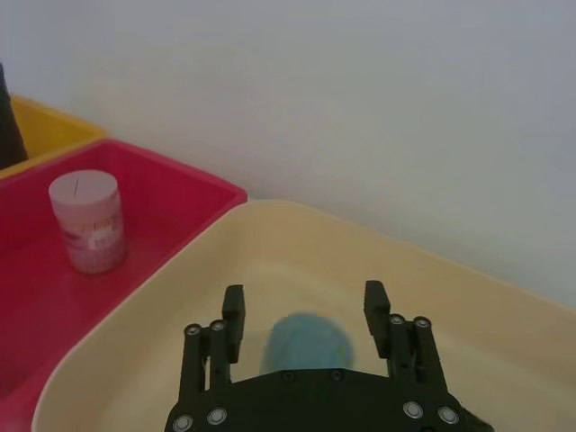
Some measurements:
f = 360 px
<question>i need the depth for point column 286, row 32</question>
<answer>About 33.3 centimeters.</answer>
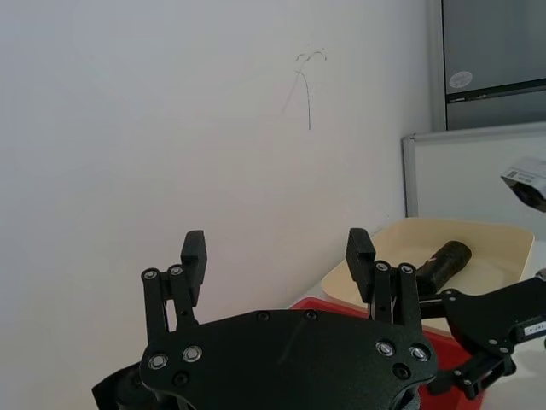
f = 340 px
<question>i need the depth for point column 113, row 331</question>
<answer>About 39.2 centimeters.</answer>
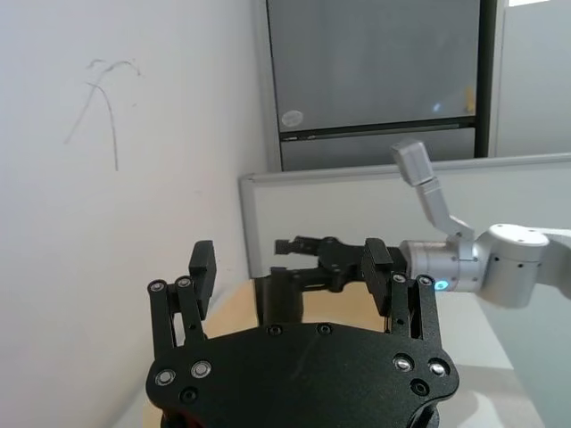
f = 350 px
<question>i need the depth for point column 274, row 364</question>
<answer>About 11.0 centimeters.</answer>
